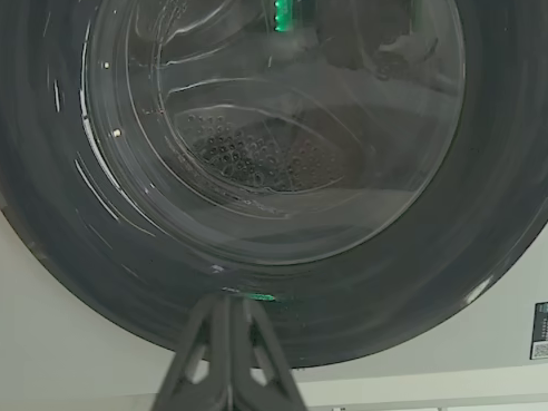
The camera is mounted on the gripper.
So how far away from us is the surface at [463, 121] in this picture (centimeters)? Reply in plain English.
I'd estimate 40.1 cm.
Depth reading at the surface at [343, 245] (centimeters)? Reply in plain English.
Looks like 44.8 cm.
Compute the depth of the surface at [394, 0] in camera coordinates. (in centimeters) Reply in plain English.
Roughly 40.0 cm.
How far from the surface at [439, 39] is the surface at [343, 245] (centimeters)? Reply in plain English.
approx 16.8 cm
